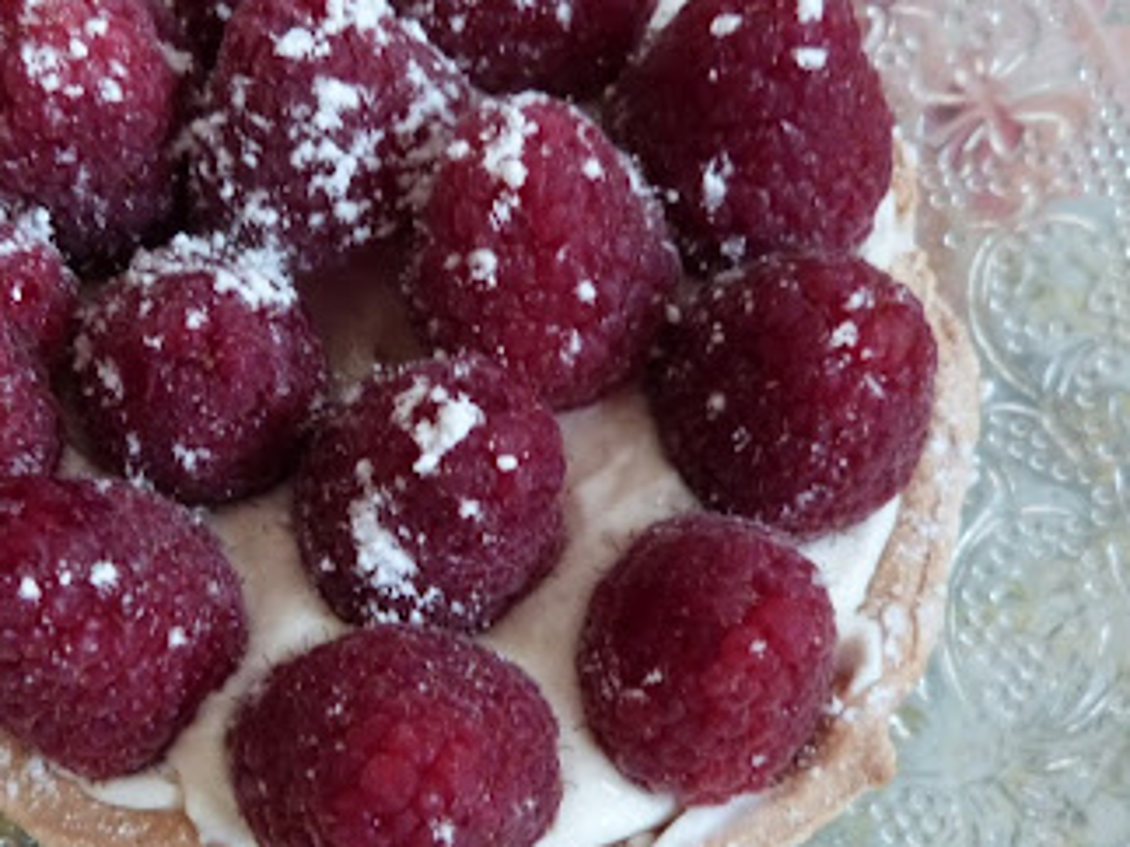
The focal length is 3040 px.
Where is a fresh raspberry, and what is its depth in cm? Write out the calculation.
Pixel: (397, 768)
Edge pixels: (229, 757), (558, 778)
Size in pixels = sqrt((558 - 229)^2 + (778 - 757)^2) = 330 px
Physical size ≈ 2.4 cm
Depth = focal length * physical size / size in pixels = 3040 * 2.4 / 330 = 22.1 cm
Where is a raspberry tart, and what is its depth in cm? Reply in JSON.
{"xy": [397, 400], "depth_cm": 22.9}
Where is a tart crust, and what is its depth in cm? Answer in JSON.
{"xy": [173, 834], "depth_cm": 24.2}
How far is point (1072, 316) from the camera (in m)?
0.27
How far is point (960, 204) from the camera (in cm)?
27.4
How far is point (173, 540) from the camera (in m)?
0.23
